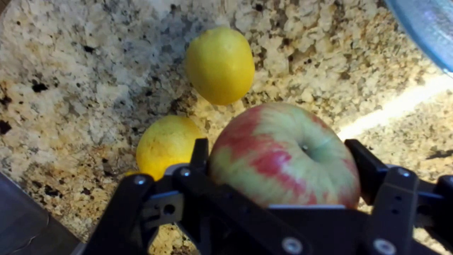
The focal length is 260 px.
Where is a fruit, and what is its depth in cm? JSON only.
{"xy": [219, 57], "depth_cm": 18.9}
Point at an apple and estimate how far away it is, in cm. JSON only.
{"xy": [280, 157], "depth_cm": 11.4}
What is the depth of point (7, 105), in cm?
29.1
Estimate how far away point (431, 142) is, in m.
0.254
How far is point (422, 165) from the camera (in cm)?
26.4
